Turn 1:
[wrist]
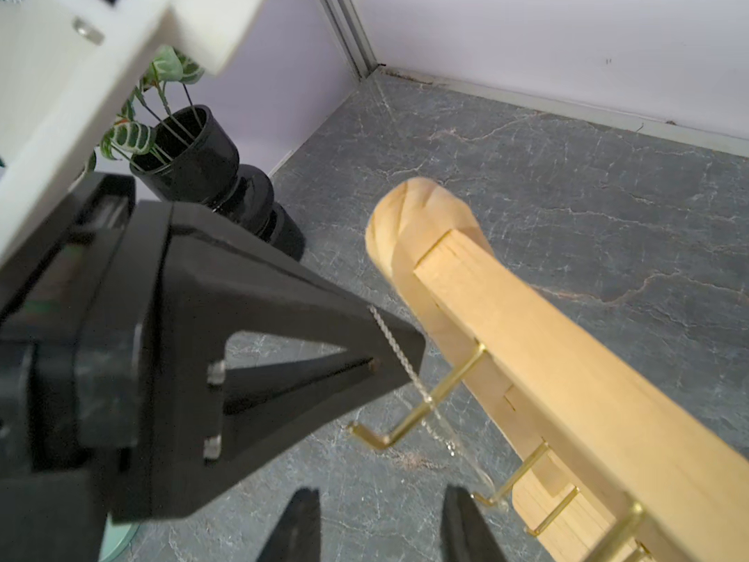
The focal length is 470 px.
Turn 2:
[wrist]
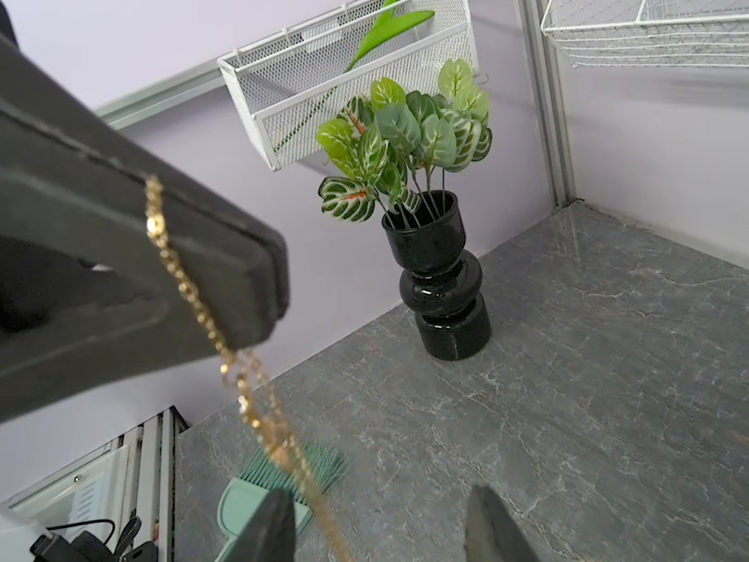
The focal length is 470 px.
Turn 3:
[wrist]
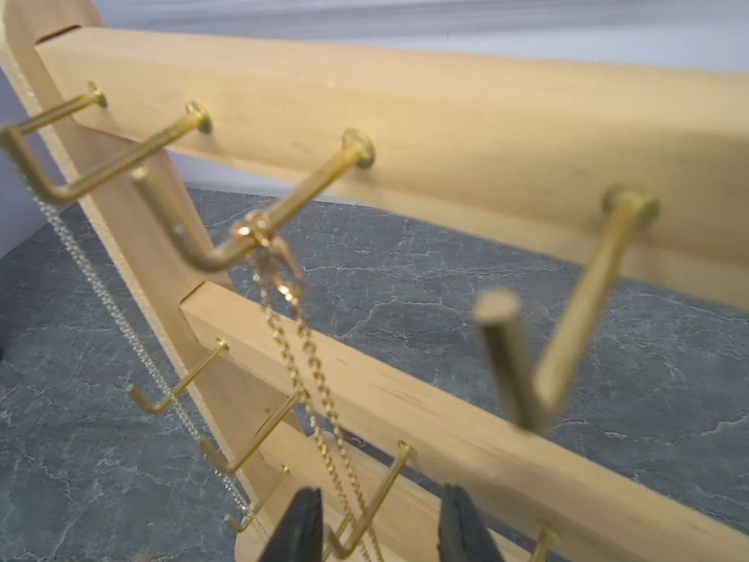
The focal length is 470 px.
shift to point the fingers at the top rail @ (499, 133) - 15 millimetres right, 74 millimetres up
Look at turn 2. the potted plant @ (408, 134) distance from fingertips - 428 millimetres
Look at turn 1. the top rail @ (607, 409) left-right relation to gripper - Right
